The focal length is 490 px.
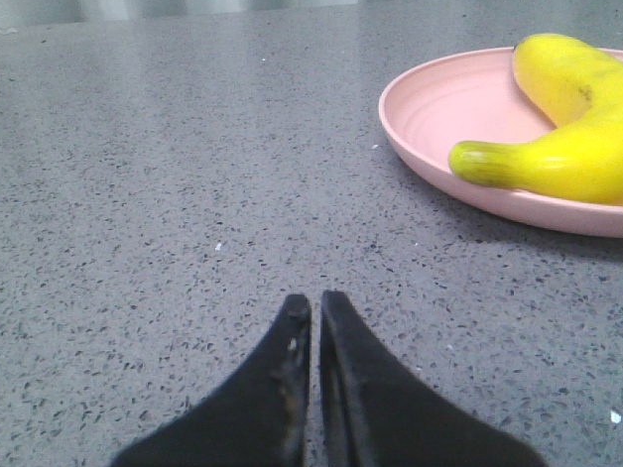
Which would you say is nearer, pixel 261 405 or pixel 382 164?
pixel 261 405

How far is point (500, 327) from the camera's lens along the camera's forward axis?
0.568ft

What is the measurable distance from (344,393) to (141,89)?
380 millimetres

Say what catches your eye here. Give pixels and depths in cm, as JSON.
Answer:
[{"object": "plate", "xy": [442, 109], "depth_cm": 31.1}, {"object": "banana", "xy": [571, 143], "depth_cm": 18.7}]

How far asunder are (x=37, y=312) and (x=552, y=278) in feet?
0.654

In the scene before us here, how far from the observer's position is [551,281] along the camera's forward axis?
191 millimetres

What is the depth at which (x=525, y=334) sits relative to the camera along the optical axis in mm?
170

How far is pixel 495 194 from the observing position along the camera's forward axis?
0.192 meters

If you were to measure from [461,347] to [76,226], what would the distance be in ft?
0.602

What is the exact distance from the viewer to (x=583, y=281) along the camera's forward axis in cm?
19.0

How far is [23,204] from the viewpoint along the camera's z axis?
0.258 m

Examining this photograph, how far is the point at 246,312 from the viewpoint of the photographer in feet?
0.609

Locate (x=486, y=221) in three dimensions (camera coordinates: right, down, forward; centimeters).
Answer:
(8.0, -0.6, 22.4)

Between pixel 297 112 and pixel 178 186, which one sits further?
pixel 297 112

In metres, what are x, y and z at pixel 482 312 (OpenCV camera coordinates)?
(0.062, 0.029, 0.179)

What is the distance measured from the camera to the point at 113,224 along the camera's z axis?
0.238 metres

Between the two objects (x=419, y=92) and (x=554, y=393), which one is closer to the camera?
(x=554, y=393)

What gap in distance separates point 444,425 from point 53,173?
0.284 metres
